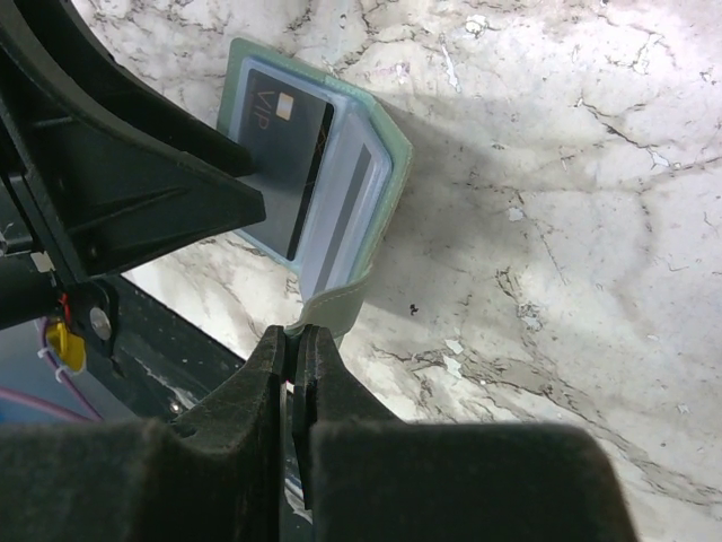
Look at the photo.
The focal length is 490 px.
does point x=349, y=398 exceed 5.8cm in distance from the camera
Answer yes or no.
yes
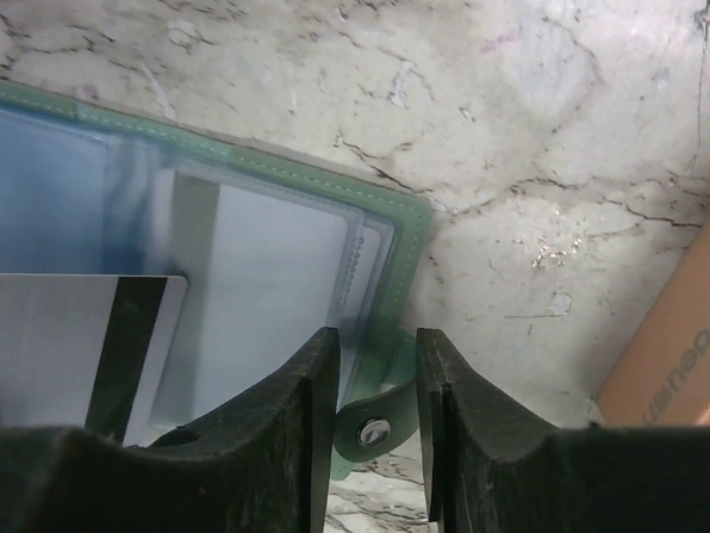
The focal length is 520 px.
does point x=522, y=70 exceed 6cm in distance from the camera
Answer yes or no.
yes
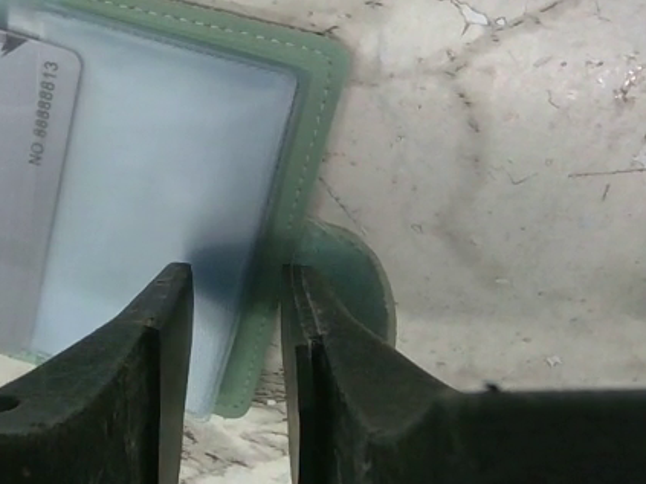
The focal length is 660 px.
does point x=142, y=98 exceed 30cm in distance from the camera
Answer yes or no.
no
